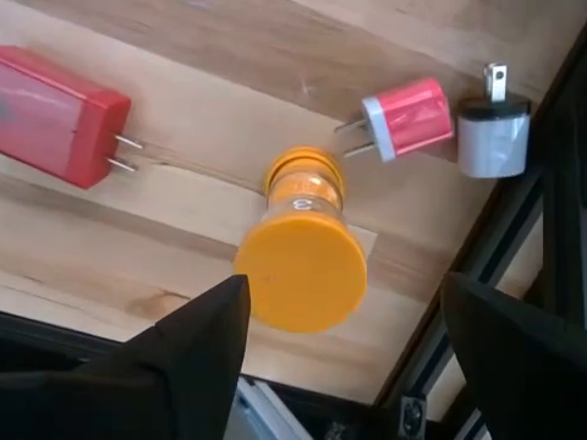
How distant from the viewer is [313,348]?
26.7 cm

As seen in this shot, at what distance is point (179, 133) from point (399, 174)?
11.9 cm

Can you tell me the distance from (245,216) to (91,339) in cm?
13.8

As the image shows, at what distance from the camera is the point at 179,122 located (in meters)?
0.21

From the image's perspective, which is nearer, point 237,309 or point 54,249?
point 237,309

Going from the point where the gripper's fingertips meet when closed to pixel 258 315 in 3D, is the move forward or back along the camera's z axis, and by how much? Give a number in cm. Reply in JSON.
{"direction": "forward", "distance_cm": 3.1}

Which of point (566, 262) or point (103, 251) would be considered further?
point (103, 251)

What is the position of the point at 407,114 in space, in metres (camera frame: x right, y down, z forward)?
(0.051, -0.047, 0.173)

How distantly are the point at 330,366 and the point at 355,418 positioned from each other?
4.7 centimetres

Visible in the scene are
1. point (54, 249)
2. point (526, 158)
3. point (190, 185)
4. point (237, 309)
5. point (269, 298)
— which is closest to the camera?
point (237, 309)

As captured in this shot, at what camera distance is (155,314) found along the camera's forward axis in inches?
10.19

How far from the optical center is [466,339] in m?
0.09

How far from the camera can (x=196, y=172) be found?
218 mm

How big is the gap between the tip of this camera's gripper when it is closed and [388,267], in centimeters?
13.7

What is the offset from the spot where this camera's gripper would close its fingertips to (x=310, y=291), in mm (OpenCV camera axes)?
(-11, 6, 27)

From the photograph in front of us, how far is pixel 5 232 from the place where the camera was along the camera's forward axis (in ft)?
0.78

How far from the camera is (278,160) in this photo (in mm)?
210

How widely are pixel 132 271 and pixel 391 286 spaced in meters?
0.16

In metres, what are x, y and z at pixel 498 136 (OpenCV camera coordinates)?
(0.093, -0.038, 0.174)

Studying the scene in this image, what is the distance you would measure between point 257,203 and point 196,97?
6.4 centimetres

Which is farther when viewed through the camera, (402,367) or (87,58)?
(402,367)

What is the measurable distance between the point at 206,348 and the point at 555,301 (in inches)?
5.57

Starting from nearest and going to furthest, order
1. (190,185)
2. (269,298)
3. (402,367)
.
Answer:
(269,298) < (190,185) < (402,367)

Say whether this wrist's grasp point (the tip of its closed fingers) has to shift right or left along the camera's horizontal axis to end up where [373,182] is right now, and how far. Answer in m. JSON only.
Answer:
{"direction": "right", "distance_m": 0.028}

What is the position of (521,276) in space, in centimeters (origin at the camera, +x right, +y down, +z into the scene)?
(13.6, 3.4, 22.7)

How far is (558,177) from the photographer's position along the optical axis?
0.17m

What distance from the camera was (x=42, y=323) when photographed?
0.873 feet
